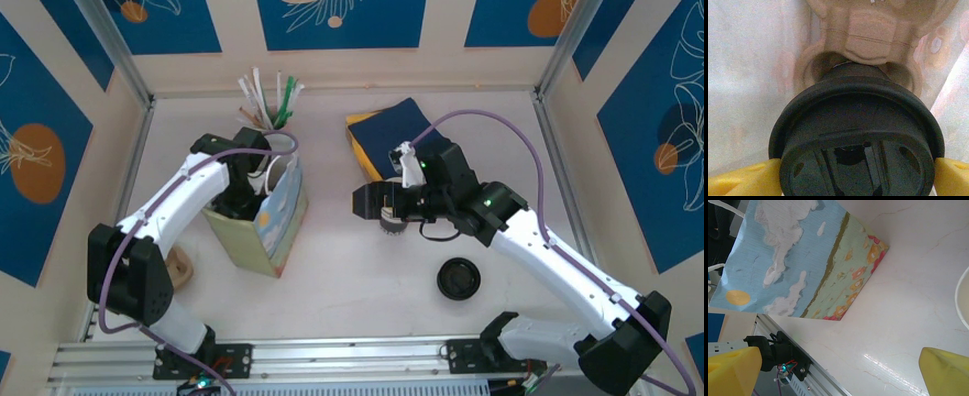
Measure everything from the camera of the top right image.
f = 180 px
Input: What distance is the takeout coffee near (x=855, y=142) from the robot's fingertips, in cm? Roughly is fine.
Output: About 3 cm.
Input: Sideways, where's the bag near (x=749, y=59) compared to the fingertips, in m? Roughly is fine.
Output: 0.11 m left.
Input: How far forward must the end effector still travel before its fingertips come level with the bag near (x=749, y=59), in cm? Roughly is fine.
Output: About 11 cm.
